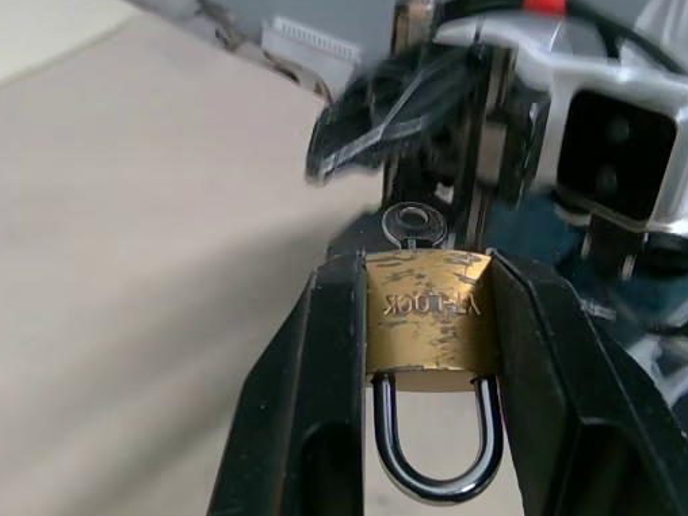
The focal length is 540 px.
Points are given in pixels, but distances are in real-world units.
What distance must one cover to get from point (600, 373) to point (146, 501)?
0.602 feet

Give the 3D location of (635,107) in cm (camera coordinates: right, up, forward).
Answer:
(8.7, 4.5, 15.2)

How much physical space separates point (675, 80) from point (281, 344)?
14.1 cm

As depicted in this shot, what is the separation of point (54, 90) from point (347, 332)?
39.7cm

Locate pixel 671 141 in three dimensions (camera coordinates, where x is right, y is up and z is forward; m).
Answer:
(0.094, 0.034, 0.146)

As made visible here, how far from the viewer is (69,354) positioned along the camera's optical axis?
229 mm

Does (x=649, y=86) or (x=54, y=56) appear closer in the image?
(x=649, y=86)

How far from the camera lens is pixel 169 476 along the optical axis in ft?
0.683

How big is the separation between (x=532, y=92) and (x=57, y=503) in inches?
8.10

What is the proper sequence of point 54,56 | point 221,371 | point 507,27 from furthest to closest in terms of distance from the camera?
point 54,56
point 221,371
point 507,27

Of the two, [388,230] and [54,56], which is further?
[54,56]

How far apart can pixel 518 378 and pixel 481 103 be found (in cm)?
10.5

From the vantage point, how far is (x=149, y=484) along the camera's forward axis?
0.664ft

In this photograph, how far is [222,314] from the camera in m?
0.285

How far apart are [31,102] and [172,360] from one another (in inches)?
9.08

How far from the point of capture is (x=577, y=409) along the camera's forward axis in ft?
0.197

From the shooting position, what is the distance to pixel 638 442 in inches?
2.26

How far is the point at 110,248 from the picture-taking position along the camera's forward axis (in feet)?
0.945

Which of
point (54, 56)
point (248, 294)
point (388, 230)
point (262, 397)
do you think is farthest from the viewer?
point (54, 56)

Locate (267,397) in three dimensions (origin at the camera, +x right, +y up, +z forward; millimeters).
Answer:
(-9, -17, 66)

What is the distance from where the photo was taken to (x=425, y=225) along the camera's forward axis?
0.123 m

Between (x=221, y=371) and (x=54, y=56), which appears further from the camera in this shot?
(x=54, y=56)

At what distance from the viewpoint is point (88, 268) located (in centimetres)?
27.1
